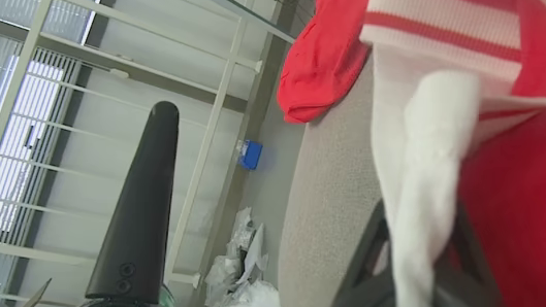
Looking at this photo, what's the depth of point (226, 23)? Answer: Somewhere near 250.5 cm.
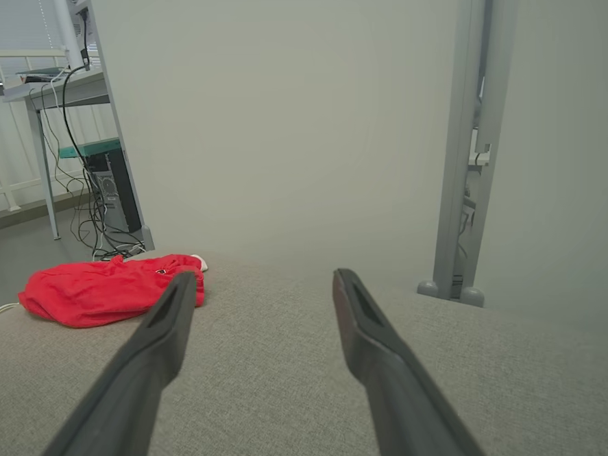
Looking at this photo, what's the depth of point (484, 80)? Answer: Somewhere near 55.7 cm.
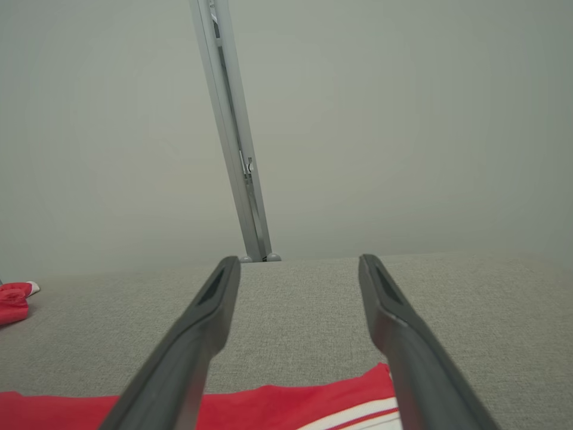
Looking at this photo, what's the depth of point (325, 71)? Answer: Somewhere near 62.5 cm.
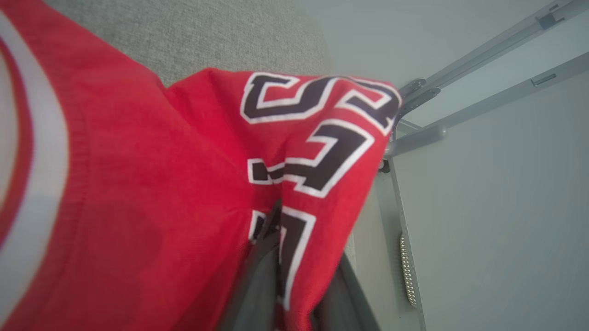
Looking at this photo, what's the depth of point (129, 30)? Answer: Somewhere near 11.6 cm.
